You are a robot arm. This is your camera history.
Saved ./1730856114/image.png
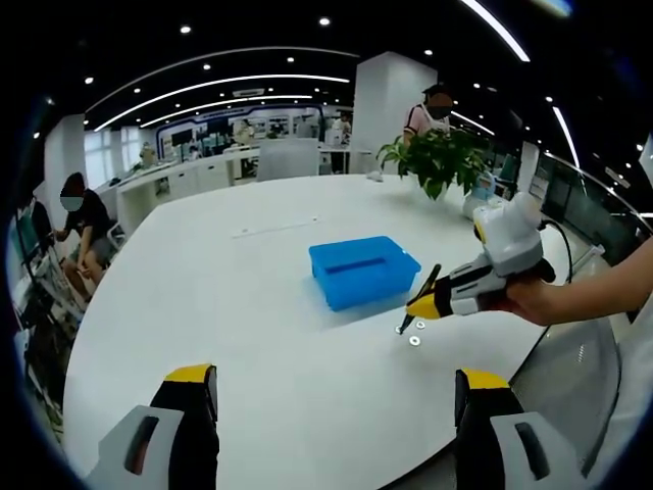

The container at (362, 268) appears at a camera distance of 0.42 m.
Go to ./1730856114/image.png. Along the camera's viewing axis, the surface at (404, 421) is 0.19 m out.
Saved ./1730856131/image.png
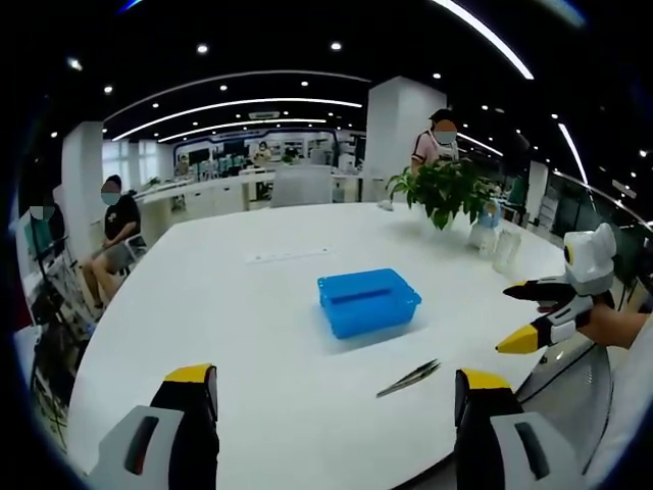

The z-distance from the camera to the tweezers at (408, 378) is 0.28 m.
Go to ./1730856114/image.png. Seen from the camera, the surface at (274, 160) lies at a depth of 1.35 m.
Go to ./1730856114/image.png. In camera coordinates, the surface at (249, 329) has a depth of 0.29 m.
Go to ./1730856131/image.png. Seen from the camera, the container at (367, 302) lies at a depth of 0.44 m.
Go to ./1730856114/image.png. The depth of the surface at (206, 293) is 0.35 m.
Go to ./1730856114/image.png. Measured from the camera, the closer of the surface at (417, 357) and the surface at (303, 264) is the surface at (417, 357).
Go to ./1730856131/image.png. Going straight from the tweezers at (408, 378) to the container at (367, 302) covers 0.19 m.
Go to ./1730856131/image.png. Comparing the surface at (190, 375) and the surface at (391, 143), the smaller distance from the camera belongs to the surface at (190, 375).
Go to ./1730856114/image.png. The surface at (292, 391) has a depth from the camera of 0.22 m.
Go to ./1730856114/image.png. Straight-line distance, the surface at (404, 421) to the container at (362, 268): 0.29 m.
